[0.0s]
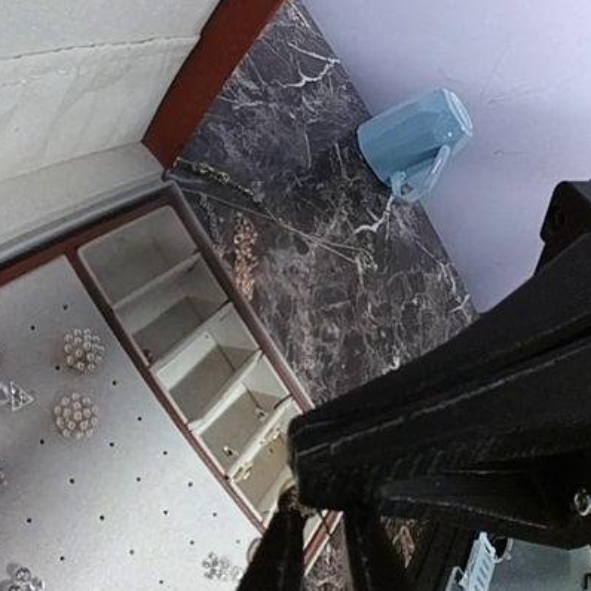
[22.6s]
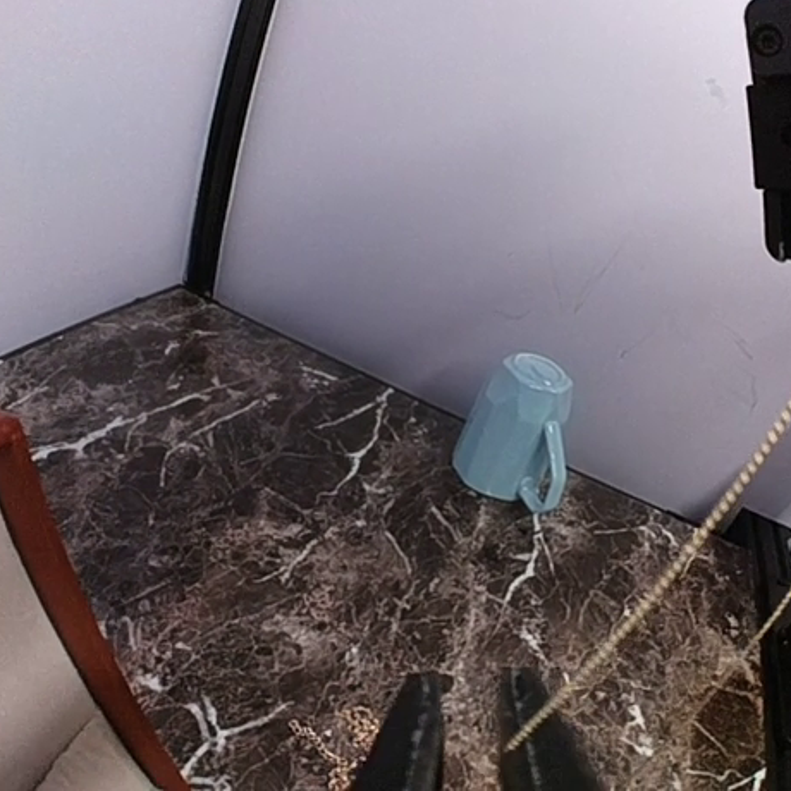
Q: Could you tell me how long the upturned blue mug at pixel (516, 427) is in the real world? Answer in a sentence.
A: Judging from the image, the upturned blue mug at pixel (516, 427) is about 12.7 cm long.
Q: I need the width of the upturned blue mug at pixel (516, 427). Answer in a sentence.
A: Measured across, the upturned blue mug at pixel (516, 427) comes to 8.5 cm.
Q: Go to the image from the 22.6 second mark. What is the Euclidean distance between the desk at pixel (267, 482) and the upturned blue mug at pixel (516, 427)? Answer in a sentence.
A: From the desk at pixel (267, 482) to the upturned blue mug at pixel (516, 427) it is 20.1 cm.
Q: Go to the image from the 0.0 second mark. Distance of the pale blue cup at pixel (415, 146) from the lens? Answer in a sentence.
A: The distance between the camera and the pale blue cup at pixel (415, 146) comes out to 51.6 cm.
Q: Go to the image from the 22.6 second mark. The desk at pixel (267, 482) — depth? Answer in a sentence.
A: The camera is separated from the desk at pixel (267, 482) by 42.9 cm.
